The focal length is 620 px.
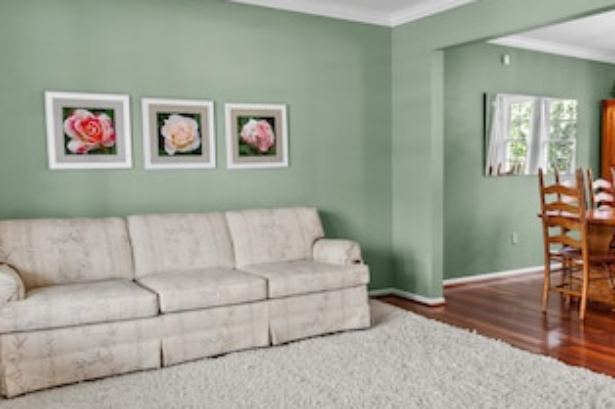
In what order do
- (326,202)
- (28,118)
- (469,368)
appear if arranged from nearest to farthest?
(469,368) < (28,118) < (326,202)

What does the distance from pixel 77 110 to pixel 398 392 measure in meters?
2.85

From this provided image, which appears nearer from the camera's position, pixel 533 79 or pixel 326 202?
pixel 326 202

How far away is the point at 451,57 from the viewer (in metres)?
5.89

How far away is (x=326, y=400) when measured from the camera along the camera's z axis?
312cm

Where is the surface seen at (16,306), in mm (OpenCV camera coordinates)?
(-1460, 523, 3434)

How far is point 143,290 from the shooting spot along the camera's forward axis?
3.83 metres

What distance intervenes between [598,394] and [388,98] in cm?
339

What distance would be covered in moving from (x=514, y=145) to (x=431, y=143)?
5.42 feet

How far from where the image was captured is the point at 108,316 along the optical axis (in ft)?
11.9

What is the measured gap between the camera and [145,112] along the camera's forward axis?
4621mm

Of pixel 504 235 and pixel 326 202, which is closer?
pixel 326 202

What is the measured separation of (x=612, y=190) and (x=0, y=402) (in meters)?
5.12

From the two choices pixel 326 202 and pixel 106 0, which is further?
pixel 326 202

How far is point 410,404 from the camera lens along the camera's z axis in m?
2.99

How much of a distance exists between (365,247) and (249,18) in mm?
2175

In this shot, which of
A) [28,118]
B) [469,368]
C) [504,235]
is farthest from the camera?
[504,235]

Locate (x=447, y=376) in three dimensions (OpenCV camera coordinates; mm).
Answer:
(787, 961, 3353)

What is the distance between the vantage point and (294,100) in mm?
5184

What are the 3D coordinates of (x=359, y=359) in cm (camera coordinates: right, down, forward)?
(33, 94, 374)

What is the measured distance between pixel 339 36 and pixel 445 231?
2.16m

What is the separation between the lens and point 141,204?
4.65 m

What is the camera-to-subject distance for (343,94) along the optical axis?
5.39m
